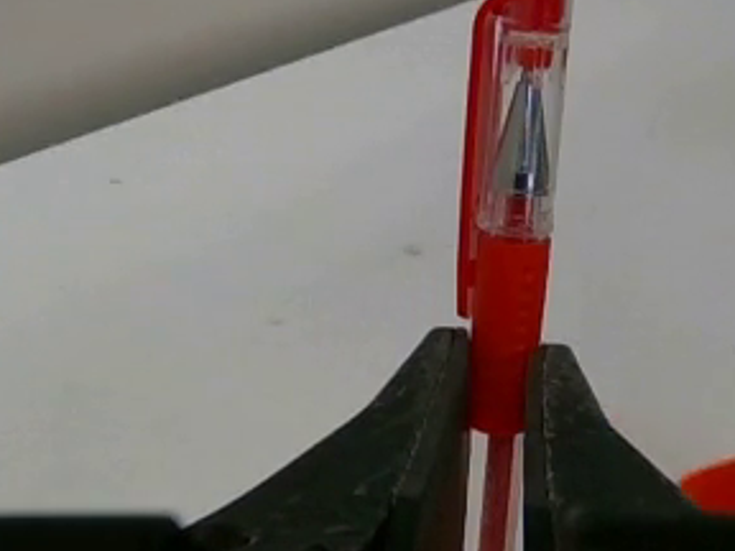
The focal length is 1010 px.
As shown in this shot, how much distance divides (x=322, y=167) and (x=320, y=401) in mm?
143

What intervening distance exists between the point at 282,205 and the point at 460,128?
0.119 m

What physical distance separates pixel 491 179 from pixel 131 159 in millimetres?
420

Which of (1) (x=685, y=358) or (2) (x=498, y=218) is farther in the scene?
(1) (x=685, y=358)

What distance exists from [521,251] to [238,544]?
75 millimetres

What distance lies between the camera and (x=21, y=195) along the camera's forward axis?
20.18 inches

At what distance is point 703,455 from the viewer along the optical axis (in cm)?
46.7

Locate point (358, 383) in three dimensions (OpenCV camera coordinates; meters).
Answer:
(-0.003, 0.050, 0.470)

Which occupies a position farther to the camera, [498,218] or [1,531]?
[498,218]

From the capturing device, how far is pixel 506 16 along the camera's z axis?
133 millimetres

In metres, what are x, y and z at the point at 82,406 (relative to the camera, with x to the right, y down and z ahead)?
(-0.117, 0.055, 0.449)

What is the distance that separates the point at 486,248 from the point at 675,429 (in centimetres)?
36.8

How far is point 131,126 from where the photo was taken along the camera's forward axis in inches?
21.56

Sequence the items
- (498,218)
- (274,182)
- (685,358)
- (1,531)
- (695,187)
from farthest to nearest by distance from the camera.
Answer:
(695,187) > (274,182) > (685,358) > (498,218) > (1,531)

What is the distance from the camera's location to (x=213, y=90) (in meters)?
0.570

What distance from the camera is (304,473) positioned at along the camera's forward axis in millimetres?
97

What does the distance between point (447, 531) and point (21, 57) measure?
44.0cm

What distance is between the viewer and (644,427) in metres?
0.474

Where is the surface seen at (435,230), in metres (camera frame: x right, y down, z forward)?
(0.037, -0.024, 0.531)

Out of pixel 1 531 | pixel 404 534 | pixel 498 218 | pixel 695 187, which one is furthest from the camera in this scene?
pixel 695 187

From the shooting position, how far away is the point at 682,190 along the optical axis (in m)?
0.574

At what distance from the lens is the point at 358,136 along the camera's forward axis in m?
0.564

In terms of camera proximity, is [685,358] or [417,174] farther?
[417,174]
